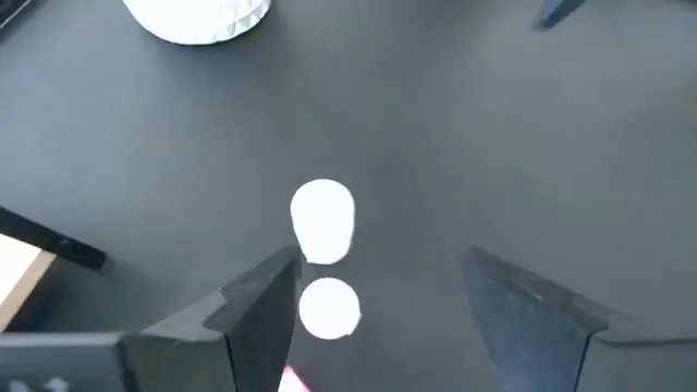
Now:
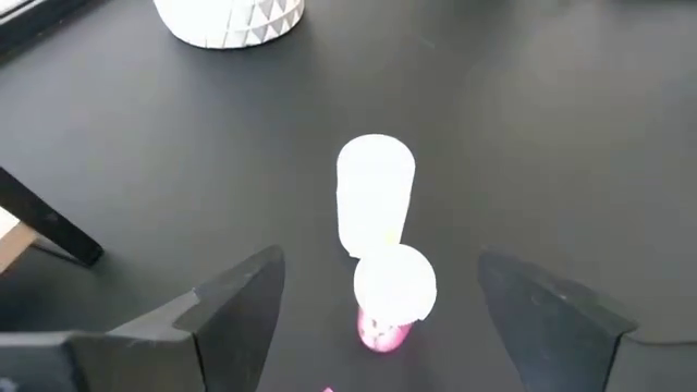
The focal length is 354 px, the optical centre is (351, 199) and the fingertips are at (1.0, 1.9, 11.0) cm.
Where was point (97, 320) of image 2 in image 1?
[110, 316]
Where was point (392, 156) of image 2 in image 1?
[336, 197]
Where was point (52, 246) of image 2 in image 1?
[65, 260]
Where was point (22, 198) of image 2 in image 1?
[35, 232]
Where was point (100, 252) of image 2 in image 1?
[104, 257]
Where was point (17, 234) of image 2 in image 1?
[40, 259]
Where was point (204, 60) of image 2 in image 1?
[179, 56]
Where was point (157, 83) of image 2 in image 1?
[136, 84]
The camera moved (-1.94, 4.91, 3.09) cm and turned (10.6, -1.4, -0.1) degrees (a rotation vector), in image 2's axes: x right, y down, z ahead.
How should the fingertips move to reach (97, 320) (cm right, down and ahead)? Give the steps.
Same point in image 1: (110, 316)
Lens distortion: small
Corrected for the turn = (110, 316) rotated by (-10.6, 1.4, 0.1) degrees = (103, 391)
Parallax in y = 391 − 320 = 71 px
Pixels from centre = 391 − 199 = 192 px
Depth = (focal length × move down − pixels from centre × move ahead) ÷ parallax = (354 × 4.91 − 192 × 3.09) ÷ 71 = (1738.14 − 593.28) ÷ 71 = 1144.86 ÷ 71 = 16.1 cm
Right of the camera ≈ -11.7 cm
Down from the camera ≈ 5.6 cm
From the fingertips = (right, down, depth) − fingertips = (-11.7, 5.6, 16.1) − (1.0, 1.9, 11.0) = (-12.7, 3.7, 5.1) cm
If I closed now, would that point be between the fingertips? no
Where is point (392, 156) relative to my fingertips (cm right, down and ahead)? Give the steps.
Same point in image 1: (336, 197)
Lens distortion: small
Corrected for the turn = (336, 197) rotated by (-10.6, 1.4, 0.1) degrees = (344, 263)
Parallax in y = 263 − 156 = 107 px
Pixels from centre = 263 − 199 = 64 px
Depth = (focal length × move down − pixels from centre × move ahead) ÷ parallax = (354 × 4.91 − 64 × 3.09) ÷ 107 = (1738.14 − 197.76) ÷ 107 = 1540.38 ÷ 107 = 14.4 cm
Right of the camera = (x − centre x) × depth ÷ focal length = (392 − 351) × 14.4 ÷ 354 = 1.7 cm
Down from the camera = (y − centre y) × depth ÷ focal length = (156 − 199) × 14.4 ÷ 354 = -1.7 cm
From the fingertips = (right, down, depth) − fingertips = (1.7, -1.7, 14.4) − (1.0, 1.9, 11.0) = (0.7, -3.6, 3.4) cm
If I closed now, would that point be between the fingertips? no
